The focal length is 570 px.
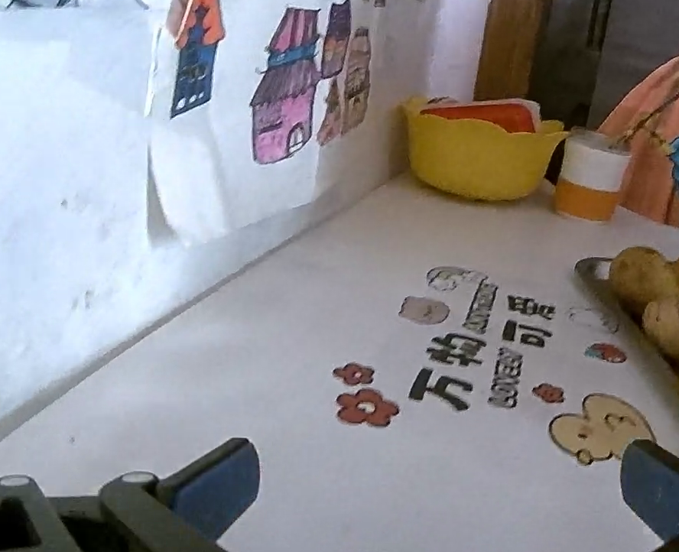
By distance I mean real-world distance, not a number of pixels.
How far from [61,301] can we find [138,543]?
0.21 m

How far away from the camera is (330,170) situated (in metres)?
0.51

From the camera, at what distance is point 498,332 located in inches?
14.21

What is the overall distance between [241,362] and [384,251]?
212 mm

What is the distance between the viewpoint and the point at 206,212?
0.32 metres

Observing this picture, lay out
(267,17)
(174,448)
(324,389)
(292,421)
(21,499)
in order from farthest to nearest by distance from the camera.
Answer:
(267,17) → (324,389) → (292,421) → (174,448) → (21,499)

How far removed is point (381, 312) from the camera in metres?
0.37

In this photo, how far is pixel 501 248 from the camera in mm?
519

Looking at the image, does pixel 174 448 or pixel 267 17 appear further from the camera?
pixel 267 17

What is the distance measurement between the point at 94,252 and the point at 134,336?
0.06 meters

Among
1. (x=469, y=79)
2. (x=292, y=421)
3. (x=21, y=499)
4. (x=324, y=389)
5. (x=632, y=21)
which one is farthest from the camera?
(x=632, y=21)

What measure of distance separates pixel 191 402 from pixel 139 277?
0.08 meters

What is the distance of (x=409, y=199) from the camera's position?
631 millimetres

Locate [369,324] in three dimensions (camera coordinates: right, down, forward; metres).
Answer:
(0.019, 0.030, 0.354)

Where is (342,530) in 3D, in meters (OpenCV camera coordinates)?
(-0.002, 0.096, 0.200)

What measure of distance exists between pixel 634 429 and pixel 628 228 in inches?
17.31

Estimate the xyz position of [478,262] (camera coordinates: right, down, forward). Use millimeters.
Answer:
(119, -12, 478)

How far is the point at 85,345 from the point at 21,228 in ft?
0.25

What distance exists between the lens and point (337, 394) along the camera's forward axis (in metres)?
0.28

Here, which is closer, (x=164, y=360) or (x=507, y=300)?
(x=164, y=360)

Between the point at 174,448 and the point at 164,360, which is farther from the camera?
the point at 164,360

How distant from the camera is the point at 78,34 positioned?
216 mm

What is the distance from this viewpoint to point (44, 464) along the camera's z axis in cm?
20.5
